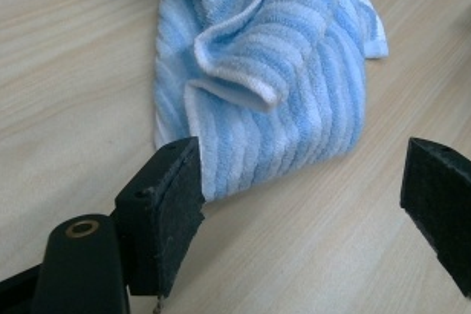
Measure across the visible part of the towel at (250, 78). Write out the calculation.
Real size ≈ 10.6 cm
Opposite edges: (155, 78), (364, 78)
Size in the image = 364 - 155 = 209 px
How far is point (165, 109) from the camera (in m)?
0.157
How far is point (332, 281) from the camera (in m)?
0.162
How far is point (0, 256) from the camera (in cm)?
12.4
